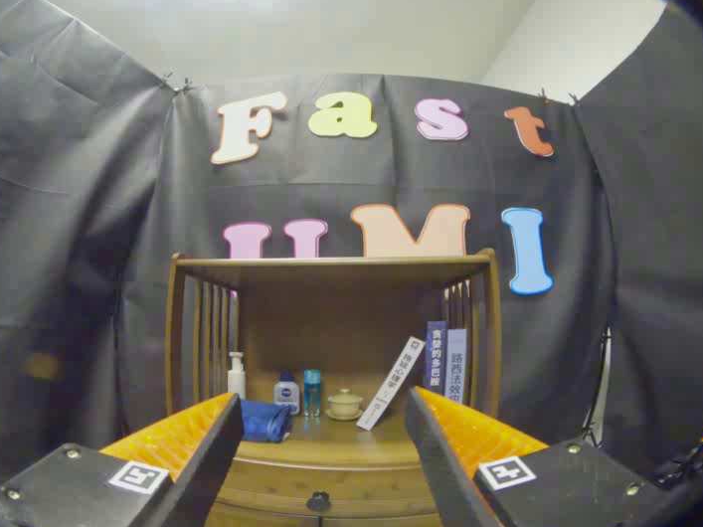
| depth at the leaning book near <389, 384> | 62 centimetres |
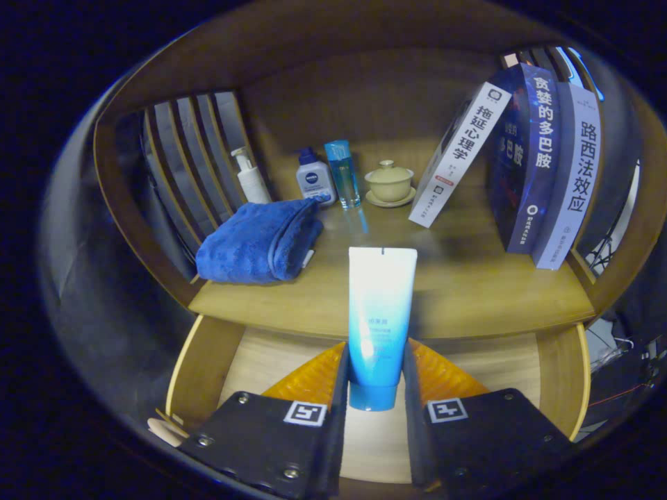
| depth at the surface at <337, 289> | 25 centimetres |
